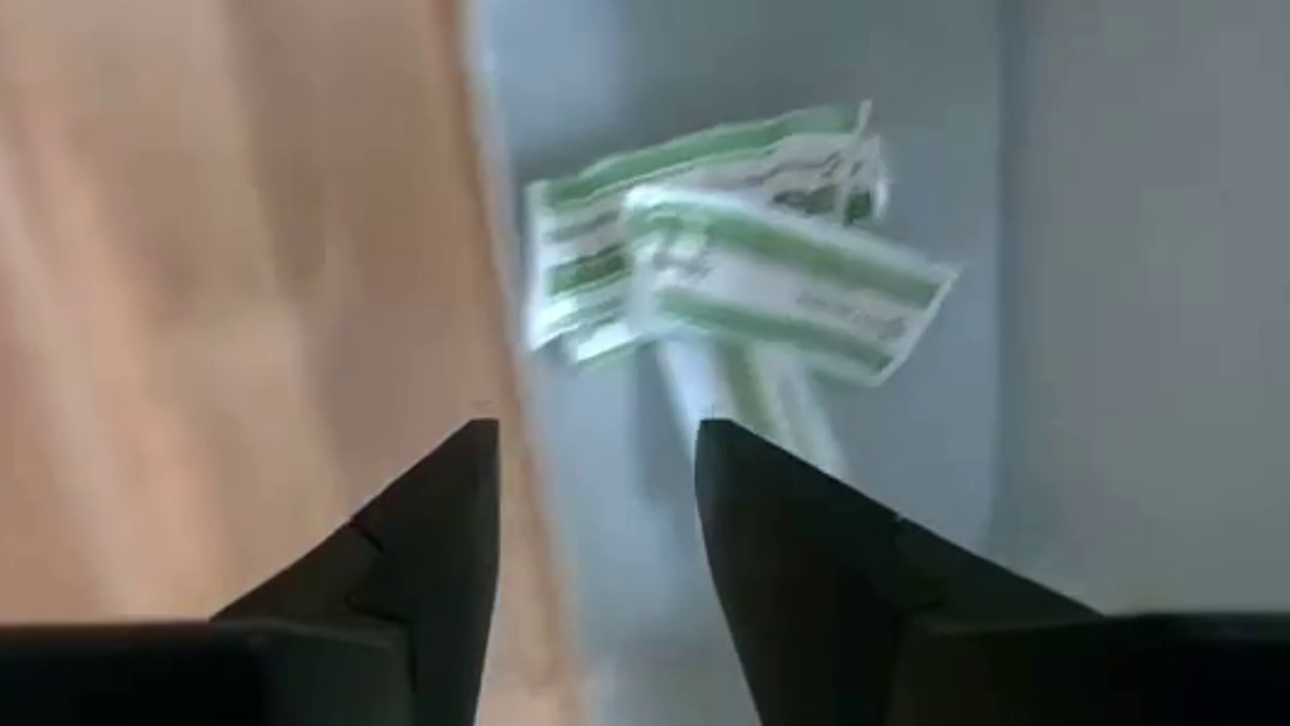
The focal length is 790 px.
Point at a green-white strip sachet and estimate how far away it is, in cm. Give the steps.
Location: (759, 275)
Endpoints: (768, 343), (795, 215)
Size in pixels = sqrt((795 - 768)**2 + (343 - 215)**2) = 131 px
Real size ~ 3.2 cm
Distance = focal length * real size / size in pixels = 790 * 3.2 / 131 = 19.3 cm
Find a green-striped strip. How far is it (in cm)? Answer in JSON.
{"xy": [705, 314], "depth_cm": 18.6}
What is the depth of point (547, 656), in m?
0.214
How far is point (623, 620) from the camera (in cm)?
21.3
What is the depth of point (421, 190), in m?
0.173
